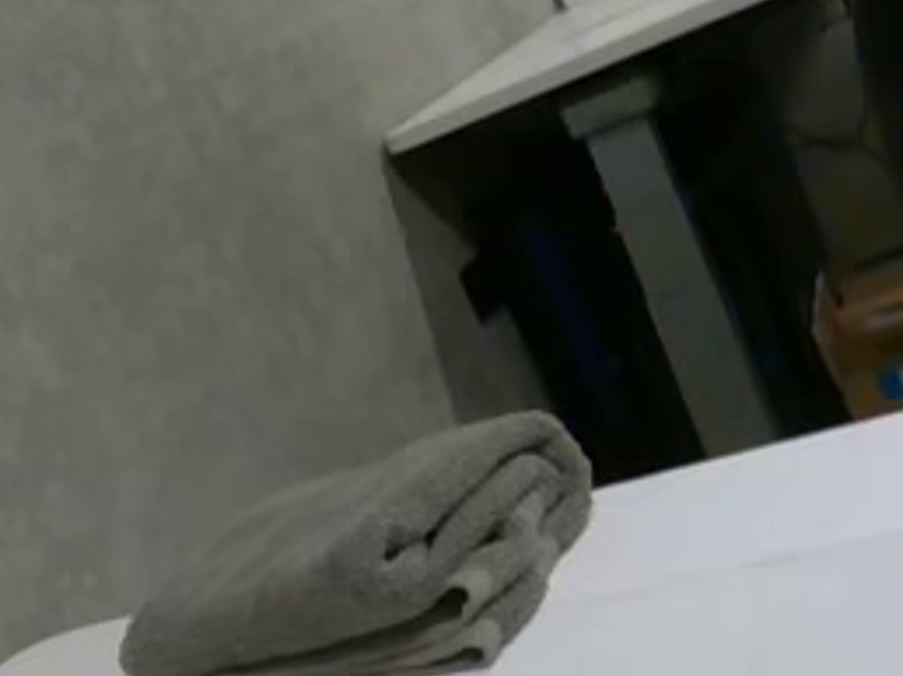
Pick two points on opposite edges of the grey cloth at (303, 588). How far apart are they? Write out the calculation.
Physical size ≈ 24.6 cm
Edge pixels: (126, 633), (585, 518)
Size in the image = sqrt((585 - 126)^2 + (633 - 518)^2) = 473 px
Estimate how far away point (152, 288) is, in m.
1.248
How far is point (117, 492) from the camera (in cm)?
112.4
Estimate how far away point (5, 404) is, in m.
1.035
